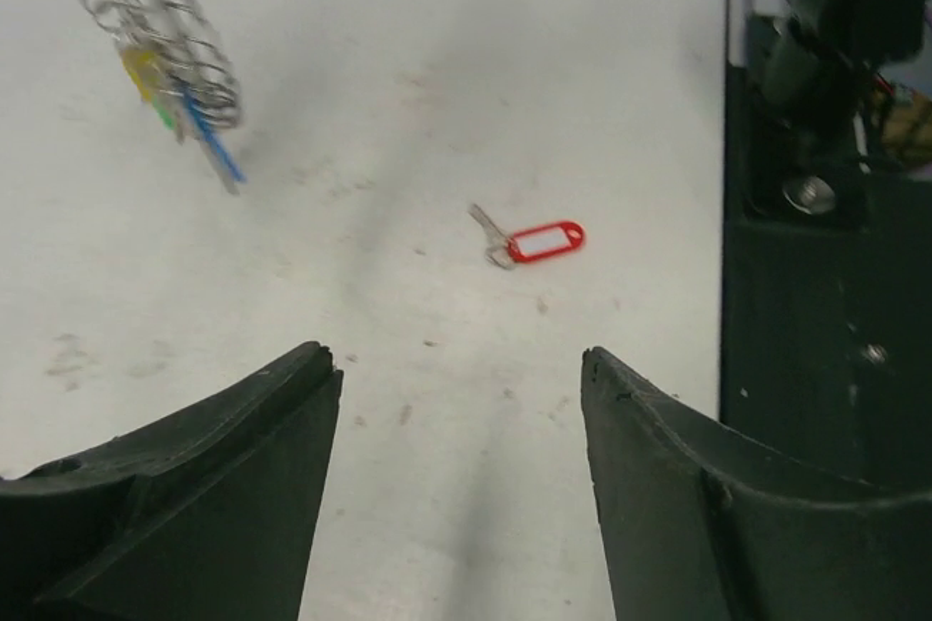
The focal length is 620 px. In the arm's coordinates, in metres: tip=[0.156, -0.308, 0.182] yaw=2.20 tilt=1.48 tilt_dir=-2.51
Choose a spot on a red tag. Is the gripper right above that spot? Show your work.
Red tag: pixel (544, 241)
Where the gripper would land: (476, 525)
Error right in the image: about 0.038 m
Error up in the image: about 0.161 m
Image right, in the arm's axes = (cos(yaw), sin(yaw)) = (cos(2.20), sin(2.20)) = (-0.589, 0.808)
Image up, in the arm's axes = (-sin(yaw), cos(yaw)) = (-0.808, -0.589)
Move = error right * image right + error up * image up = 0.038 * (-0.589, 0.808) + 0.161 * (-0.808, -0.589) = (-0.152, -0.064) m
New position = tip + move = (0.156, -0.308) + (-0.152, -0.064) = (0.004, -0.372) m
Length of the move = sqrt((-0.152)^2 + (-0.064)^2) = 0.165 m
Lined up (within 0.02 m)? 0.165 >= 0.02, so no
